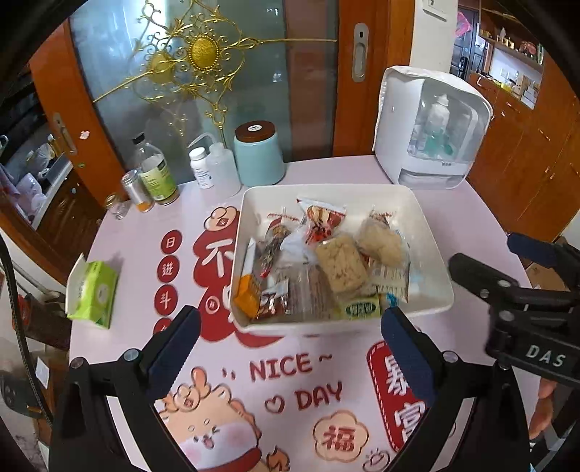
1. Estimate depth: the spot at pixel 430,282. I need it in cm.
Around 31.2 centimeters.
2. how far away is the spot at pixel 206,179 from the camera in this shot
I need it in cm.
Around 50.4 centimeters.
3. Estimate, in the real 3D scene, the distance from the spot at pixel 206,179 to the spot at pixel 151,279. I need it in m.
approx 0.269 meters
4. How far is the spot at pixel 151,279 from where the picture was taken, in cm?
About 39.2 centimeters from the camera.
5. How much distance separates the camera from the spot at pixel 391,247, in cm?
Its depth is about 31.5 centimeters.
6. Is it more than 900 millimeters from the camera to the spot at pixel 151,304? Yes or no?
no
